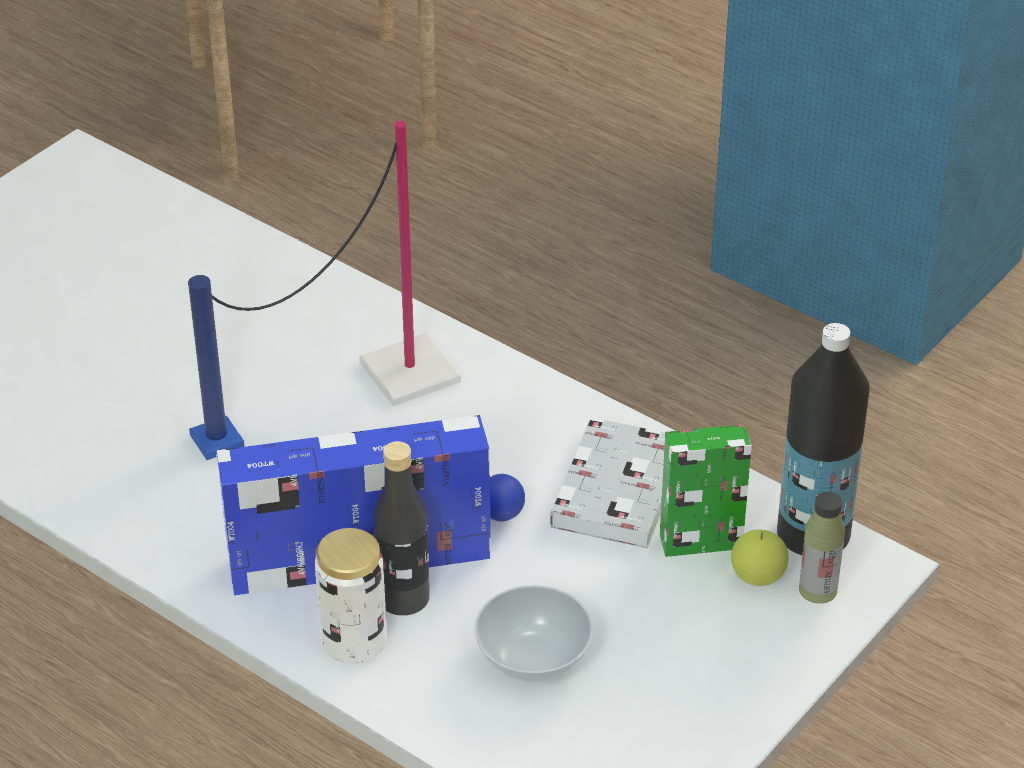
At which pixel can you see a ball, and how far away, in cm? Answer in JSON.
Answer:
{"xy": [505, 497], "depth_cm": 283.8}

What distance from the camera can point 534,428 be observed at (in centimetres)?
300.0

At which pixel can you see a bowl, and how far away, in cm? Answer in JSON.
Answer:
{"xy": [533, 632], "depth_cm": 273.4}

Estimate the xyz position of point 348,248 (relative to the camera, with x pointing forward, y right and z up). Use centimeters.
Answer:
(431.4, -29.4, 24.3)

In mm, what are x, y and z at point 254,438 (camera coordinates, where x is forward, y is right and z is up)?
(2987, -320, -68)

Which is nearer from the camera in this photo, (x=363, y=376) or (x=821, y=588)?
(x=821, y=588)

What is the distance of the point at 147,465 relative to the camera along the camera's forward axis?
2951mm

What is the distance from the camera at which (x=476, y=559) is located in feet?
9.27

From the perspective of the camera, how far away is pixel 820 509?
8.823ft

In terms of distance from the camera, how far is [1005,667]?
3.56 meters

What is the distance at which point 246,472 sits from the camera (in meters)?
2.68

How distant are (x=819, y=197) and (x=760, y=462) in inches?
18.24

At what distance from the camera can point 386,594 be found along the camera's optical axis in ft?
9.01

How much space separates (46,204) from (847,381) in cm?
125.1

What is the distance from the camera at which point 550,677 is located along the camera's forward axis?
2.65 meters

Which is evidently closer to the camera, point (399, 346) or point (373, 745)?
point (373, 745)

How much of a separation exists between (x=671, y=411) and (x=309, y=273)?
94.5 centimetres

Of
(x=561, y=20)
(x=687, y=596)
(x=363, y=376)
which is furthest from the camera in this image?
(x=561, y=20)

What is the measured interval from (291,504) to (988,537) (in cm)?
145.4
